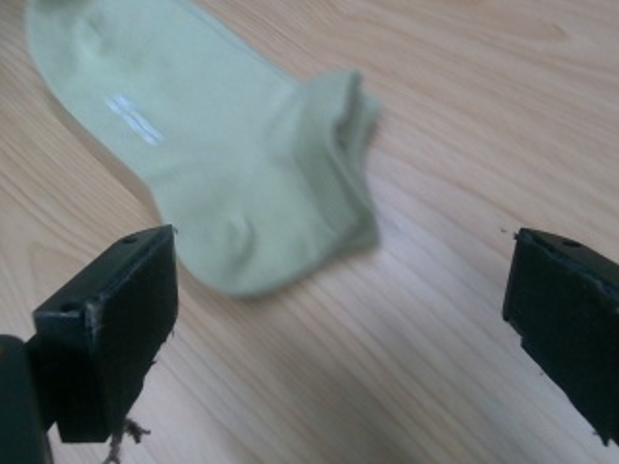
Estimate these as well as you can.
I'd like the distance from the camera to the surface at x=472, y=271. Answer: 0.143 meters from the camera.
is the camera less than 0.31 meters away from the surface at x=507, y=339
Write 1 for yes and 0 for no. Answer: 1
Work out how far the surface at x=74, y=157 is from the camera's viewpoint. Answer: I'd say 0.184 meters.
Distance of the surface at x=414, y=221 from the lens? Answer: Roughly 0.153 meters from the viewpoint.
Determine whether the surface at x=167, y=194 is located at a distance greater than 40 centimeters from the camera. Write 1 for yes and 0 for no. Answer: 0
